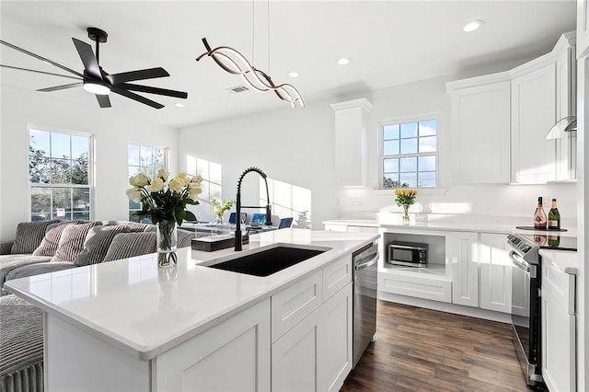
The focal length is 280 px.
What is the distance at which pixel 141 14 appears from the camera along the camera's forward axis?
2.40m

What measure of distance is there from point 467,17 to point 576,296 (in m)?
2.35

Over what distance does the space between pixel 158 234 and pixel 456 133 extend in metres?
3.34

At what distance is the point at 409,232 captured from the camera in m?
3.21

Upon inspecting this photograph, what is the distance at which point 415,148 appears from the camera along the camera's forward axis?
3895mm

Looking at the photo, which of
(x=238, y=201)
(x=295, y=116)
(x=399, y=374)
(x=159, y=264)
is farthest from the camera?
(x=295, y=116)

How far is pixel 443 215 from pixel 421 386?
7.59 feet

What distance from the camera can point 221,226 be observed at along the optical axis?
9.36 feet

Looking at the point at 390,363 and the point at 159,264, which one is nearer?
the point at 159,264

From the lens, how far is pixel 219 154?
582cm

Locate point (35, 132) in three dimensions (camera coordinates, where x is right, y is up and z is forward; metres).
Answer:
(-4.07, 0.99, 4.36)

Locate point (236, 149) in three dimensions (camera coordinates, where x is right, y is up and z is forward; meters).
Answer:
(-1.15, 0.93, 5.57)

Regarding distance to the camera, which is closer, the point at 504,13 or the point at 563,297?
the point at 563,297

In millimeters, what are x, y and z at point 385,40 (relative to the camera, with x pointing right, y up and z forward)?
(916, 1576, 2805)

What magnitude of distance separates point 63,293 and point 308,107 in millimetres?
4270

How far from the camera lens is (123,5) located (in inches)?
90.0

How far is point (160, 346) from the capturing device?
2.10 ft

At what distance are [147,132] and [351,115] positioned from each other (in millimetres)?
4321

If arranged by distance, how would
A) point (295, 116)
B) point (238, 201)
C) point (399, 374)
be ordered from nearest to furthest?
point (238, 201) → point (399, 374) → point (295, 116)

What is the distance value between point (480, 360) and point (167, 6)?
3769 millimetres

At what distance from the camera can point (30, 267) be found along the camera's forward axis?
3.08 m

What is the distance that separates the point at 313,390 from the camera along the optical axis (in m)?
1.40

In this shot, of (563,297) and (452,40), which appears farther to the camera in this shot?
(452,40)
